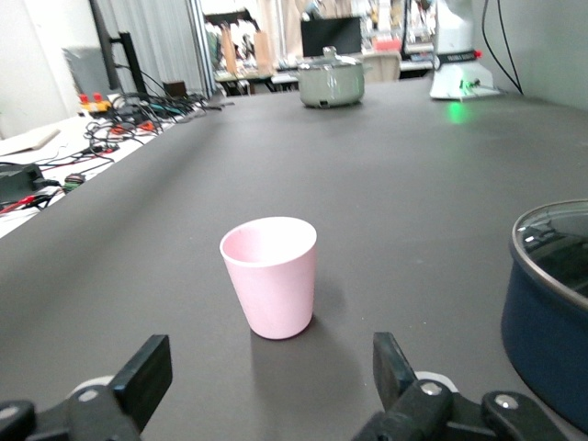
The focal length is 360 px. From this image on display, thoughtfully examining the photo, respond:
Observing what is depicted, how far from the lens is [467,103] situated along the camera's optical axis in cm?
113.0

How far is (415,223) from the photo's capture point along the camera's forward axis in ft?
1.480

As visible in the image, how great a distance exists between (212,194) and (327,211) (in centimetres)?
21.9

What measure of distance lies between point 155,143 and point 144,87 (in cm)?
59.5

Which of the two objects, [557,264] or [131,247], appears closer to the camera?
[557,264]

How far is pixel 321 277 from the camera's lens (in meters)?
0.367

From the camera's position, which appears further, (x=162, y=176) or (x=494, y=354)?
(x=162, y=176)

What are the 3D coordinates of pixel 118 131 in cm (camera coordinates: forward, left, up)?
(126.5, 63.7, 33.0)

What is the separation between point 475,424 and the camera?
99 millimetres

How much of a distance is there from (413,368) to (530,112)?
0.941m

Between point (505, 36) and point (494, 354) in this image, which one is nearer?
point (494, 354)

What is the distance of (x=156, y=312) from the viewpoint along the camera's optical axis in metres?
0.341

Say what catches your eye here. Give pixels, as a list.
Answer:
- monitor [331,35]

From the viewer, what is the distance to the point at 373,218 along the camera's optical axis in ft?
1.562

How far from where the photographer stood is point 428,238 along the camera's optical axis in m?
0.416

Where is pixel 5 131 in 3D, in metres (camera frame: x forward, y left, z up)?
(2.559, 2.116, 0.669)

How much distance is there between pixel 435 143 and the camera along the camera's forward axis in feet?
2.483

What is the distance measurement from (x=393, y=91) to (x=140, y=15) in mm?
2270
